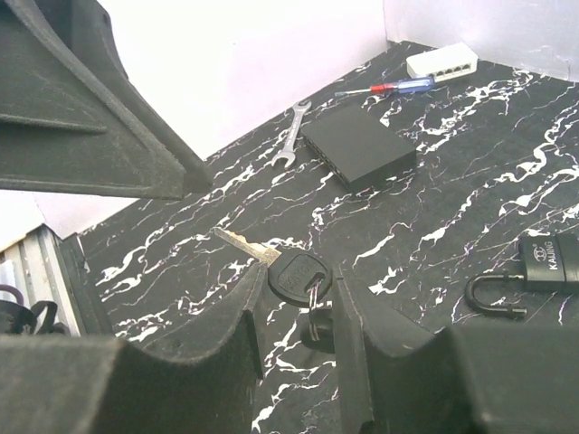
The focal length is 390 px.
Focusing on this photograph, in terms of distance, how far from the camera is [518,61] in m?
0.614

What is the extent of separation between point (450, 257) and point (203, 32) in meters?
0.501

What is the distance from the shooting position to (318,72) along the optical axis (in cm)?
77.8

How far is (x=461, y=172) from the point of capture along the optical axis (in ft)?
1.602

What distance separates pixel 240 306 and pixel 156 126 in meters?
0.089

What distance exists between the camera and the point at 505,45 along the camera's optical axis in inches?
24.38

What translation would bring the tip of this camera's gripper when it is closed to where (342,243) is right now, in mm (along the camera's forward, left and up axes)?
(308, -63, -12)

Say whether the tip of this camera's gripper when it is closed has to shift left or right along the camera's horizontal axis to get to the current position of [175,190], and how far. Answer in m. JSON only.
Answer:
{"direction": "left", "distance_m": 0.041}

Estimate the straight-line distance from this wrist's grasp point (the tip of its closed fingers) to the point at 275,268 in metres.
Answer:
0.006

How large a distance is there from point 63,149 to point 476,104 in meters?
0.585

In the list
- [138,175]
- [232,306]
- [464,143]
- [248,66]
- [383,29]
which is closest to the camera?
[232,306]

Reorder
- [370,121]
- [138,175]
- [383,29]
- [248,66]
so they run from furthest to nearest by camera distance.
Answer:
1. [383,29]
2. [248,66]
3. [370,121]
4. [138,175]

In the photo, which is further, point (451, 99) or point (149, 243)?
point (451, 99)

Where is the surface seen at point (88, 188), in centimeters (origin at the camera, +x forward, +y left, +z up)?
(14.3, 7.2, 1.0)

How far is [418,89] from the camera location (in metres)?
0.638

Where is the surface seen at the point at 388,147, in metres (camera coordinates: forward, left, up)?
(0.518, -0.132, 0.092)

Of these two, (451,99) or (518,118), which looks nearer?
(518,118)

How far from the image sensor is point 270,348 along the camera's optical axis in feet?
1.275

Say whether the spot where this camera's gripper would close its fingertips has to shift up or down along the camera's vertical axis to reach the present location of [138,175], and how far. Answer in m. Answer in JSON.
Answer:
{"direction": "up", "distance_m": 0.034}

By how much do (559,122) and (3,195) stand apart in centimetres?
78.7

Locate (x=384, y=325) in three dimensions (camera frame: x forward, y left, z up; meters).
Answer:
(0.083, -0.021, -0.023)

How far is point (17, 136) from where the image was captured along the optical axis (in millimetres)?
138

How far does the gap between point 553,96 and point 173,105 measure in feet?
1.901

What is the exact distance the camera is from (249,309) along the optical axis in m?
0.096

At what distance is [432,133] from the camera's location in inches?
21.90

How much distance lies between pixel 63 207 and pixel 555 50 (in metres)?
0.789
